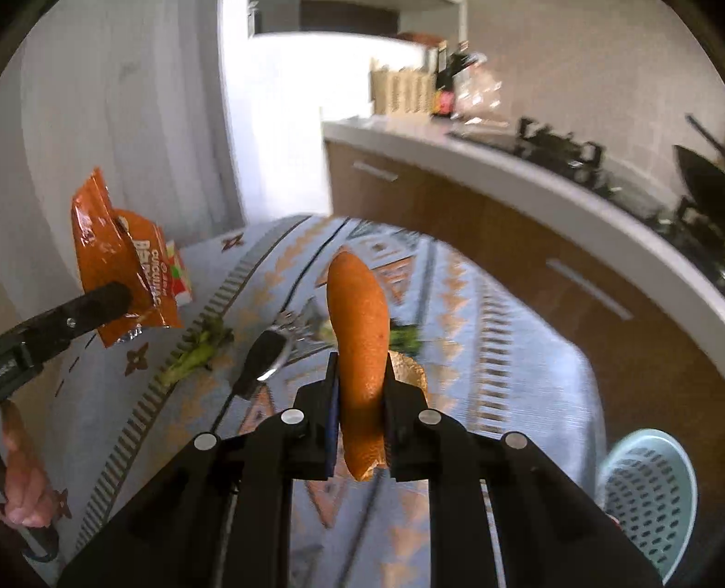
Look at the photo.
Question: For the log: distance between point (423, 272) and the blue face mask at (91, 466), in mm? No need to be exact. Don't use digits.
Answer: no blue face mask in this image

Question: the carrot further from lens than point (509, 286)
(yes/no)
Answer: no

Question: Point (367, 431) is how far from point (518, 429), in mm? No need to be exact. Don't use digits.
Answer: one hundred sixty-seven millimetres

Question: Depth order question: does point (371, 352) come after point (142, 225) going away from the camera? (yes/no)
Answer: no

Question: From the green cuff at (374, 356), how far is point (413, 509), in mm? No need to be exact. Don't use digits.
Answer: no green cuff visible

